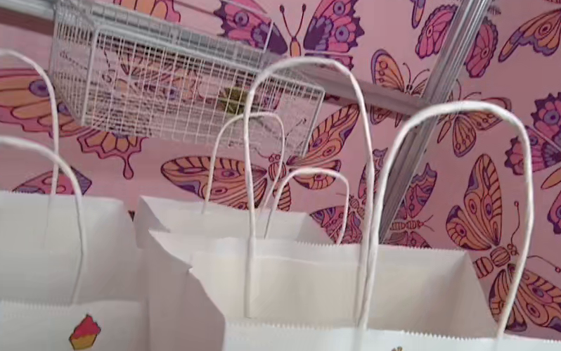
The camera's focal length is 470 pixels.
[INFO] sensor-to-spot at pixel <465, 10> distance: 34.6 inches
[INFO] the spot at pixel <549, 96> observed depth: 30.3 inches
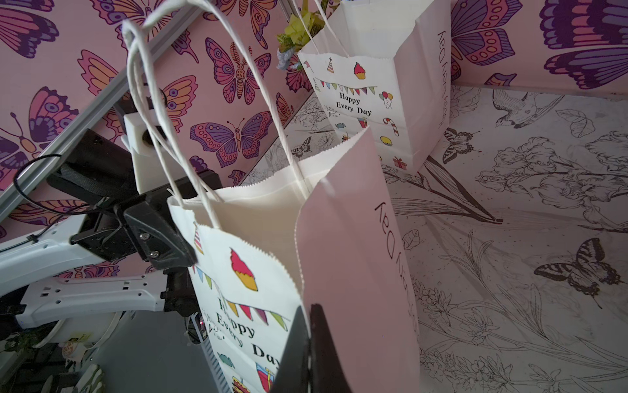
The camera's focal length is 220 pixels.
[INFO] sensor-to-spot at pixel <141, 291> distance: 16.8 inches
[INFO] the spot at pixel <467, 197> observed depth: 16.3 inches
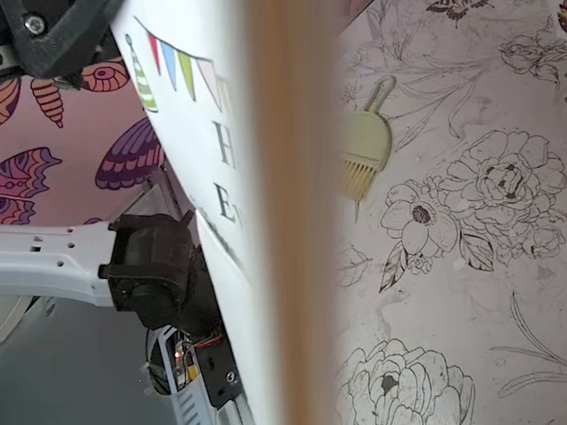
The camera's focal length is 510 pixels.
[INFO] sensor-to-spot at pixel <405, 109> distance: 22.7 inches
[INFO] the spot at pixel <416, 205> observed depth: 19.8 inches
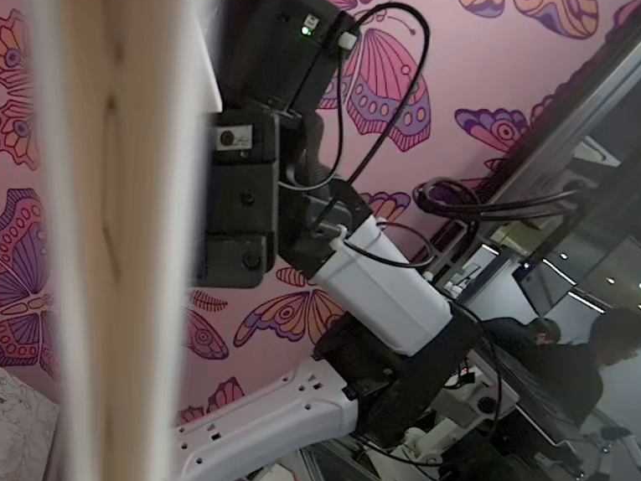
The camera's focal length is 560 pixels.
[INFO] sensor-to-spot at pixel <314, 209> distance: 14.3 inches
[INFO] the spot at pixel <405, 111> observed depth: 29.4 inches
